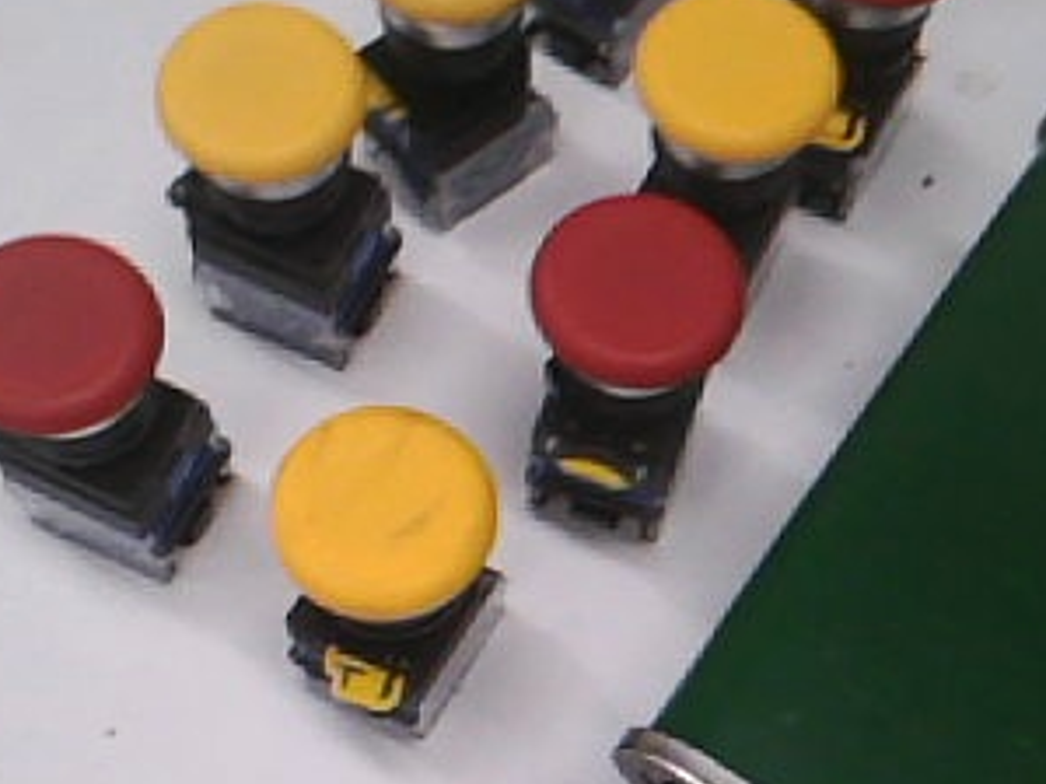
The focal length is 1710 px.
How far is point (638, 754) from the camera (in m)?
0.28
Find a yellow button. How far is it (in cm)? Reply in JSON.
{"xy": [390, 505], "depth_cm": 28.2}
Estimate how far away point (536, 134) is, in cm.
38.0
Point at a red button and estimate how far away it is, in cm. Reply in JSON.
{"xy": [47, 330], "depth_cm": 29.2}
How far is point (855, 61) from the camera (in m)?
0.35
